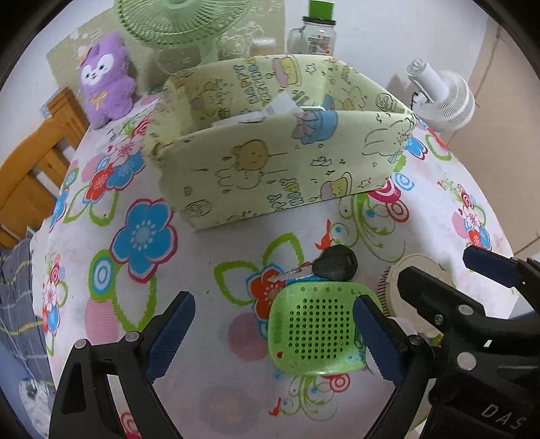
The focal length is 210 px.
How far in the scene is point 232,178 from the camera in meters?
0.126

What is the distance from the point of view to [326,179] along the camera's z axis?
154 mm

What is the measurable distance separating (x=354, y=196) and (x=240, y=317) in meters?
0.158

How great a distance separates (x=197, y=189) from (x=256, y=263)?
77 mm

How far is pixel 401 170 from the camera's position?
0.217 metres

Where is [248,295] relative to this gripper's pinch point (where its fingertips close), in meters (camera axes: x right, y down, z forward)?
(-0.019, 0.012, 0.028)

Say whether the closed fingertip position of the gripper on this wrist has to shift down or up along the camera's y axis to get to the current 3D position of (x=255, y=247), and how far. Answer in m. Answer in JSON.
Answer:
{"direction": "up", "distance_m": 0.025}

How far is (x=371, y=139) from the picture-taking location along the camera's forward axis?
123 millimetres

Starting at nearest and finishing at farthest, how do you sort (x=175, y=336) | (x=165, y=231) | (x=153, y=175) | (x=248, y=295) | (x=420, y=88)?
(x=175, y=336) < (x=248, y=295) < (x=165, y=231) < (x=153, y=175) < (x=420, y=88)

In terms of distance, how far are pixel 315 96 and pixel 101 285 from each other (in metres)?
0.337

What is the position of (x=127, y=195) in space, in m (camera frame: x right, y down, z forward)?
(-0.177, -0.049, 0.205)

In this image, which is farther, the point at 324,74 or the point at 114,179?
the point at 114,179

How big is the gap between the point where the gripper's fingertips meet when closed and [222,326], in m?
0.055

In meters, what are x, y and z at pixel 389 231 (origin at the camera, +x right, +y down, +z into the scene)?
(0.116, -0.005, 0.181)

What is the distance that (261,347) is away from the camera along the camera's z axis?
0.461 ft

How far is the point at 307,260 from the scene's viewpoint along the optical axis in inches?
6.70

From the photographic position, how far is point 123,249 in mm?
175

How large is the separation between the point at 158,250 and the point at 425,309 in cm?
20.5

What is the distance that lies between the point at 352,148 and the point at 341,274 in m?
0.098

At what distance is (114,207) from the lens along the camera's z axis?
0.198m

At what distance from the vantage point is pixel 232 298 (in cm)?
15.7

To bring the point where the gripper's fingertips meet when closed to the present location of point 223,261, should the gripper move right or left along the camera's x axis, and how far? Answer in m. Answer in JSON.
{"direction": "left", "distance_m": 0.041}

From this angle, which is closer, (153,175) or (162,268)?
(162,268)

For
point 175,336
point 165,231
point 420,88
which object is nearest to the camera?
point 175,336

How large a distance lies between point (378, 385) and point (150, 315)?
0.669ft

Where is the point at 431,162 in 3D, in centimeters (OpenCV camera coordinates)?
(23.9, -11.1, 23.0)
